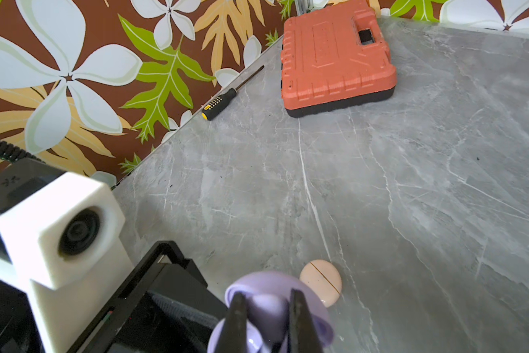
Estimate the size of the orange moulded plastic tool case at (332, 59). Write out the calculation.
Actual size ≈ 18.6 cm
Edge pixels: (281, 75), (386, 43)
Size in pixels = √((386 - 281)² + (75 - 43)²) = 110 px
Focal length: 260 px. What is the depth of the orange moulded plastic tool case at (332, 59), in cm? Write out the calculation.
Distance = focal length × actual size / size in pixels = 260 × 18.6 / 110 = 44.0 cm
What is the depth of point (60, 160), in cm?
51.6
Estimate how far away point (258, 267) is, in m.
0.357
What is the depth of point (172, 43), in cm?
56.8
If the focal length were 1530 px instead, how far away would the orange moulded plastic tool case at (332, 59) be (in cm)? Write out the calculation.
Distance = focal length × actual size / size in pixels = 1530 × 18.6 / 110 = 258.7 cm
